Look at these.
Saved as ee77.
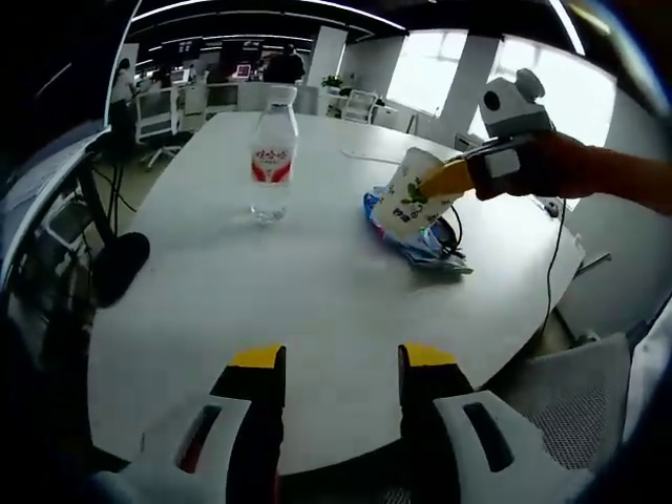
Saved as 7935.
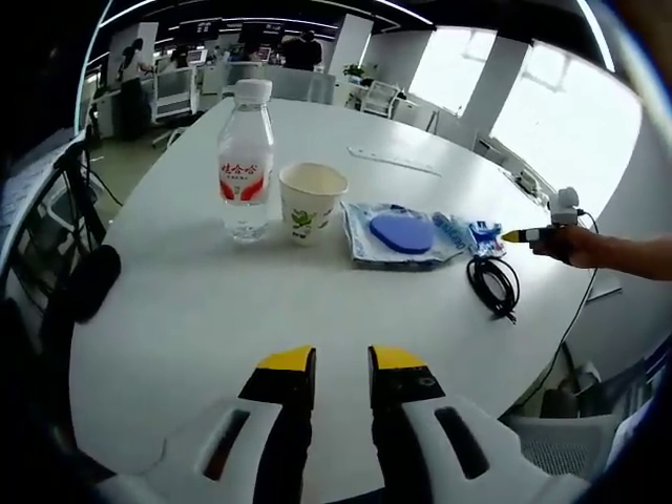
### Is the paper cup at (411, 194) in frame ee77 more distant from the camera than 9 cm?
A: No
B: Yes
B

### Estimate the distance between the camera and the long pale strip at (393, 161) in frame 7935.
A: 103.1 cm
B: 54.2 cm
B

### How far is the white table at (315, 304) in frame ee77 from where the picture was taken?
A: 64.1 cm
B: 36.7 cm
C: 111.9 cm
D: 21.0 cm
D

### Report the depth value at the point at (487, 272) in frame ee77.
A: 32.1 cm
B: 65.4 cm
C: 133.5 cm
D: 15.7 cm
A

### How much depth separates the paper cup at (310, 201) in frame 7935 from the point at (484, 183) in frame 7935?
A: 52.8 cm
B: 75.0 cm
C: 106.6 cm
A

